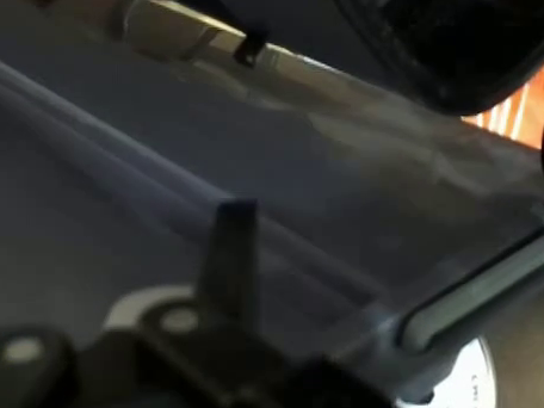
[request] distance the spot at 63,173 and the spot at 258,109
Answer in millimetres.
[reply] 59
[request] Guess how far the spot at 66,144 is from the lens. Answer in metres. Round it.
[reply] 0.24
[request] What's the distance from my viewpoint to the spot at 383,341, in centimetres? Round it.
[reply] 17
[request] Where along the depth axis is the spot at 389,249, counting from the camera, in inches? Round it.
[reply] 7
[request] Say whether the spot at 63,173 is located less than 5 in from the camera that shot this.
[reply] no
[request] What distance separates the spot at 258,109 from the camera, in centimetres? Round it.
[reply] 25
